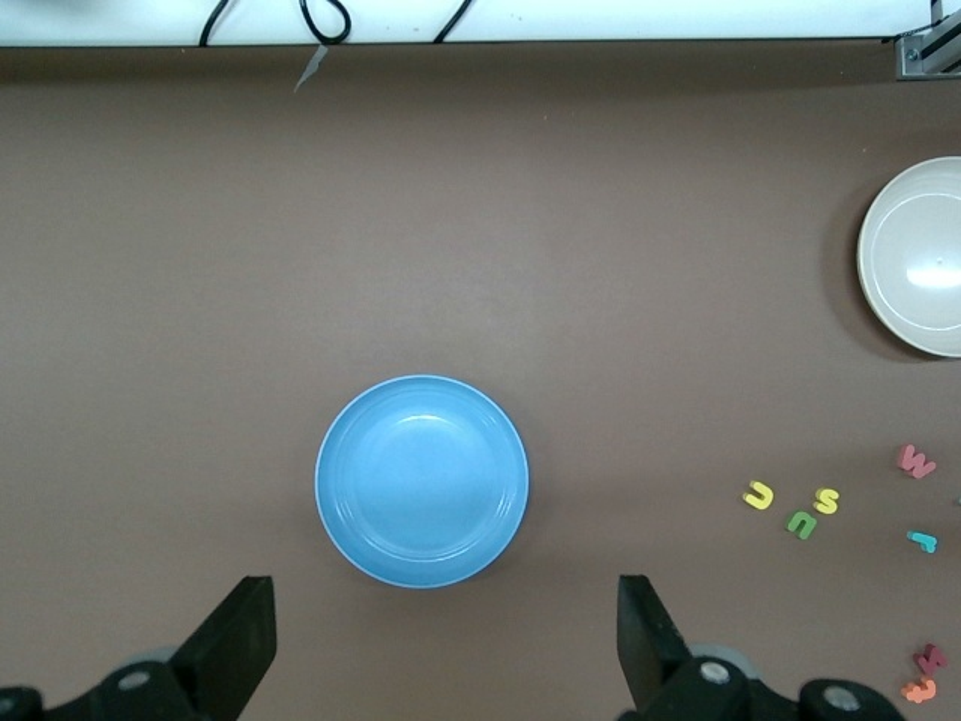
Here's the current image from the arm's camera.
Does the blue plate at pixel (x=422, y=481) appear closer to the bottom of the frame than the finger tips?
No.

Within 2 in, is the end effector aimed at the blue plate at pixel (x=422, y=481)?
No.

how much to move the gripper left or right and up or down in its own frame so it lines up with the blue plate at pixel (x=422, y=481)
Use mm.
Shift 50 mm to the left and 81 mm down.

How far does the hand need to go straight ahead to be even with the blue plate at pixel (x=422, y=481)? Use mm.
That'd be 385 mm.

